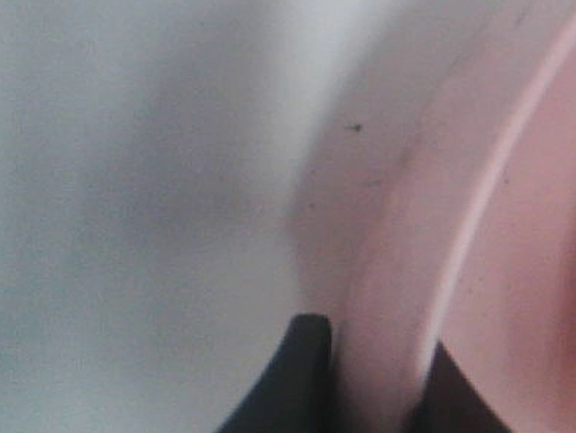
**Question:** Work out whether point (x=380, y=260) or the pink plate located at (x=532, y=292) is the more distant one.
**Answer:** the pink plate located at (x=532, y=292)

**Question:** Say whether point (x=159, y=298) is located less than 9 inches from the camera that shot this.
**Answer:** yes

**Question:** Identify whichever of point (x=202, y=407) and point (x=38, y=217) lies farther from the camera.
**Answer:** point (x=202, y=407)

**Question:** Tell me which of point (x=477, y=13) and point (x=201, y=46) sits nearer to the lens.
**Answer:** point (x=201, y=46)

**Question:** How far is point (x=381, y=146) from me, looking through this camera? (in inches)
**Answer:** 5.7 inches

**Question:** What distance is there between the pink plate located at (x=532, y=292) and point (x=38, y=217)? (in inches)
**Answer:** 3.6 inches

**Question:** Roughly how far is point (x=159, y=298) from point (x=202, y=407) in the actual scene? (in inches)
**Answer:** 0.9 inches

